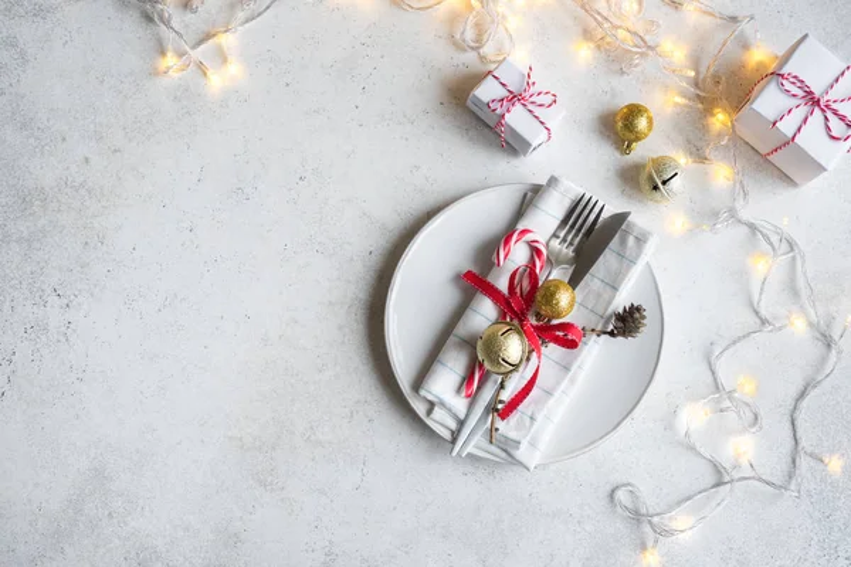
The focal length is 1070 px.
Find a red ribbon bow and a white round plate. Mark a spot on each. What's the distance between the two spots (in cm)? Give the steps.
Red ribbon bow: at (529, 329), depth ≈ 85.1 cm
White round plate: at (447, 299), depth ≈ 89.8 cm
Difference in the image plane ≈ 6.8 cm
Depth difference = 89.8 − 85.1 = 4.7 cm
Distance = √(difference in the image plane² + depth difference²) = √(6.8² + 4.7²) = 8.3 cm
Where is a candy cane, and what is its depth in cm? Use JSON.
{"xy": [522, 282], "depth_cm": 87.1}
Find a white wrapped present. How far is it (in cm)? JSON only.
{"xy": [800, 111], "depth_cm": 89.8}
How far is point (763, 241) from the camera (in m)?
0.940
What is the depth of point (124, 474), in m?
0.920
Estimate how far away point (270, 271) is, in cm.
93.5
